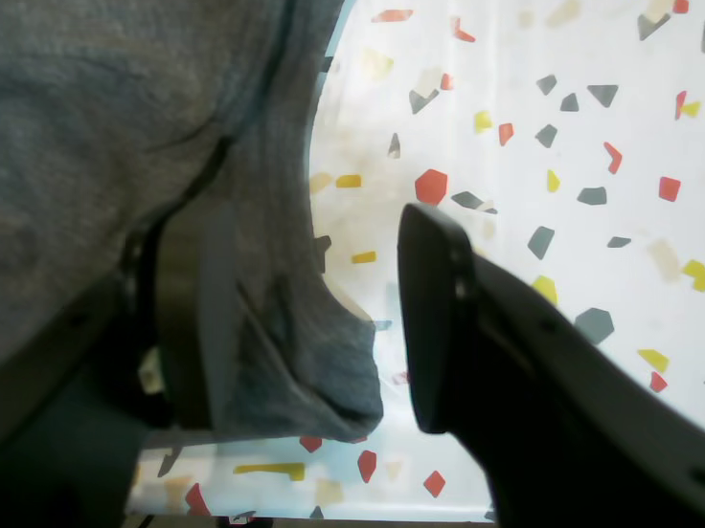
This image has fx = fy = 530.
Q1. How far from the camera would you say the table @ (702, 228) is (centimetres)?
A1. 20.7 cm

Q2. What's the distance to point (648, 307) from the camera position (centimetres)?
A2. 21.0 cm

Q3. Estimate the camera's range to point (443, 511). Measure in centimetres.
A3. 20.7 cm

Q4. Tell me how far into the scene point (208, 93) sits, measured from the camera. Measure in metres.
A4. 0.172 m

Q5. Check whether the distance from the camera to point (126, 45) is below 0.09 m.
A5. no

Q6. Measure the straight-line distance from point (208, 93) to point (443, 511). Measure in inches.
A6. 7.0 in

